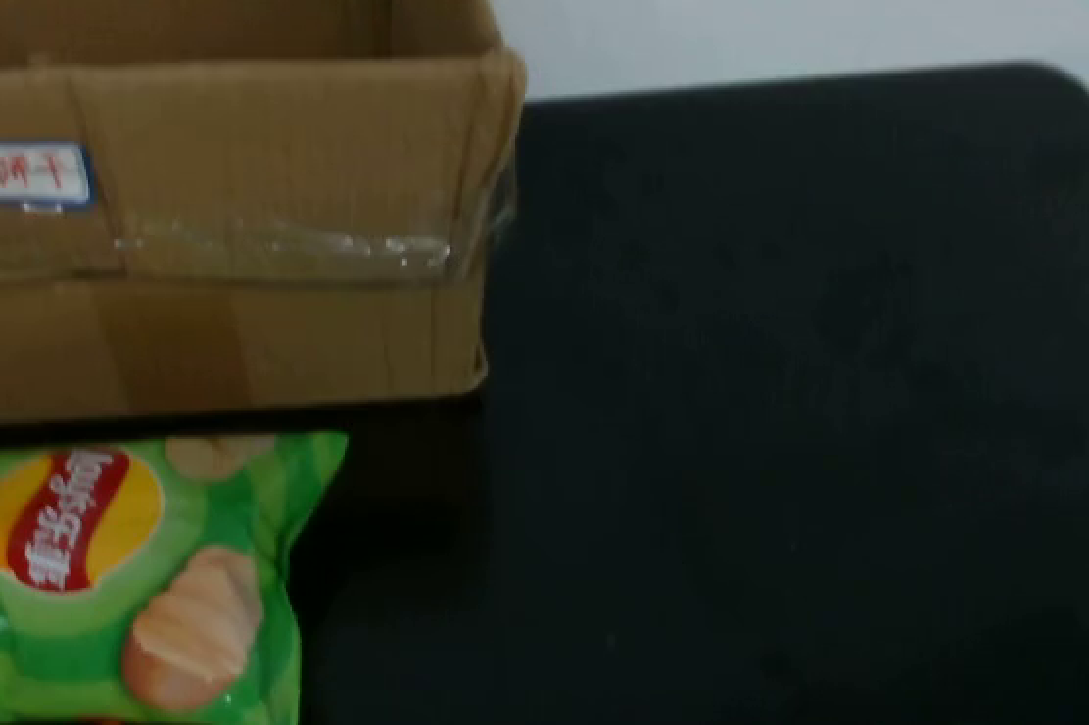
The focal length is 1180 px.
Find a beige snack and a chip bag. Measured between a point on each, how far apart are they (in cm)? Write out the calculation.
Beige snack: pixel (190, 641), depth ~ 39.2 cm
Chip bag: pixel (46, 582), depth ~ 40.0 cm
Offset in the image plane ~ 5.3 cm
Depth offset = 40.0 - 39.2 = 0.8 cm
Distance = sqrt(offset in the image plane**2 + depth offset**2) = sqrt(5.3**2 + 0.8**2) = 5.4 cm
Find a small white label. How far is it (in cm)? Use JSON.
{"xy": [38, 175], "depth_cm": 38.7}
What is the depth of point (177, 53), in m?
0.573
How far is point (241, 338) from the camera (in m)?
0.474
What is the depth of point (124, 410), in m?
0.510
